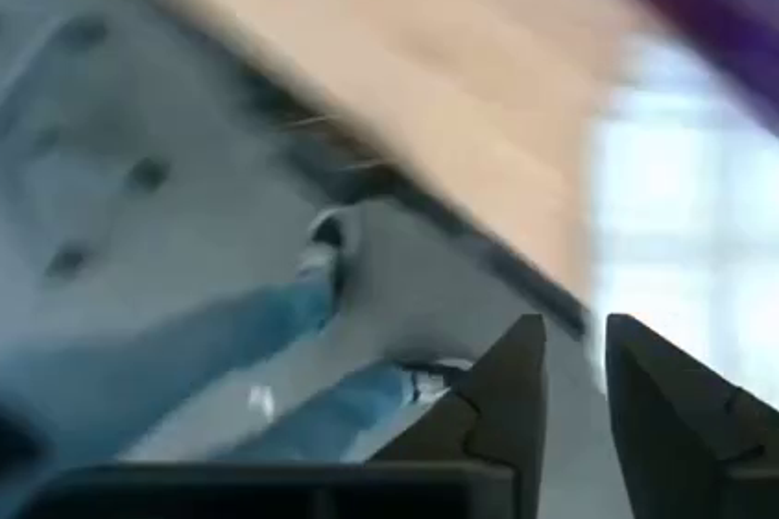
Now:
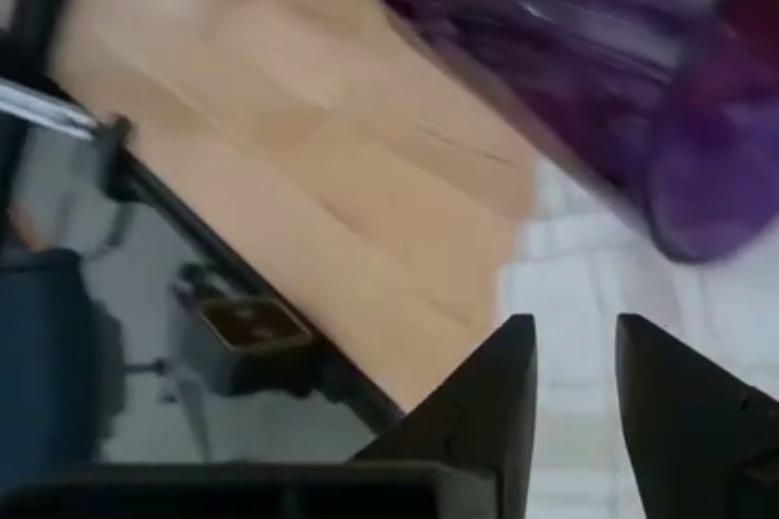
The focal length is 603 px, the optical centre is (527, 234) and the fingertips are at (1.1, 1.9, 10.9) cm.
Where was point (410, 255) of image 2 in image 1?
[490, 94]
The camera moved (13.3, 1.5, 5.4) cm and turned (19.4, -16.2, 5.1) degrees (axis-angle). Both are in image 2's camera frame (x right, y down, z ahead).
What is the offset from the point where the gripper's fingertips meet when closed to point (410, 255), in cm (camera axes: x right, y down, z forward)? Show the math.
Same point in image 1: (490, 94)
Lens distortion: small
Corrected for the turn = (490, 94) rotated by (-19.4, 16.2, -5.1) degrees = (660, 297)
Parallax in x = 660 - 410 = 250 px
Pixels from centre = 660 - 527 = 133 px
Depth = (focal length * move right - pixels from centre * move ahead) / parallax = (603 * 13.3 - 133 * 5.4) / 250 = (8019.9 - 718.2) / 250 = 7301.7 / 250 = 29.2 cm
Right of the camera = (x - centre x) * depth / focal length = (410 - 527) * 29.2 / 603 = -5.7 cm
Down from the camera = (y - centre y) * depth / focal length = (255 - 234) * 29.2 / 603 = 1.0 cm
From the fingertips = (right, down, depth) - fingertips = (-5.7, 1.0, 29.2) - (1.1, 1.9, 10.9) = (-6.8, -0.9, 18.3) cm
Would closing now pinch that exact spot? no
